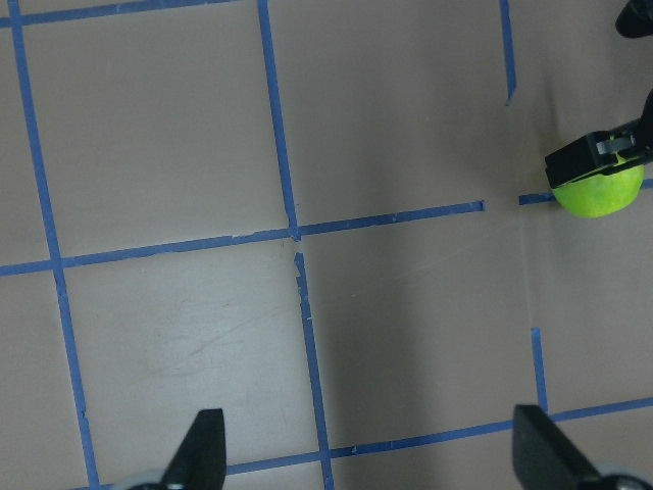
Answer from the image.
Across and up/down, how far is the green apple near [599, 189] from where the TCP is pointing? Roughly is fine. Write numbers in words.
Right: two hundred thirty millimetres; up: seventy-nine millimetres.
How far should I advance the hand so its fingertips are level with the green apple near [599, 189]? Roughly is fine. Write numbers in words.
Two hundred eighty millimetres.
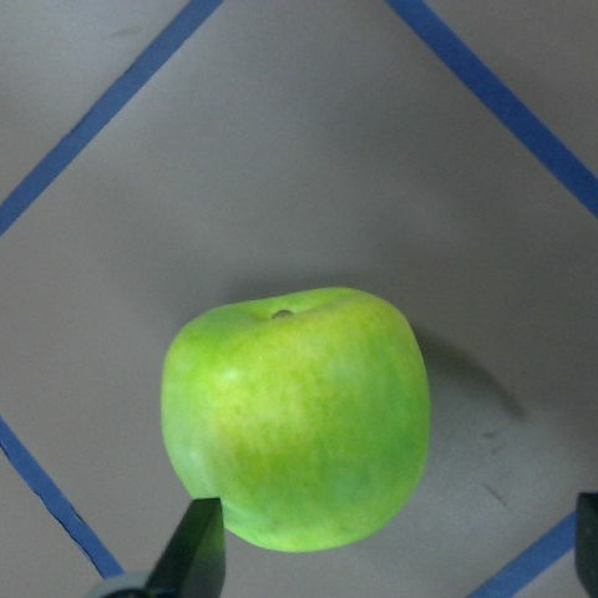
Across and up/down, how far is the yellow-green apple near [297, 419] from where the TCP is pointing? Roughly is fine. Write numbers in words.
Left: twenty-six millimetres; up: thirty millimetres.
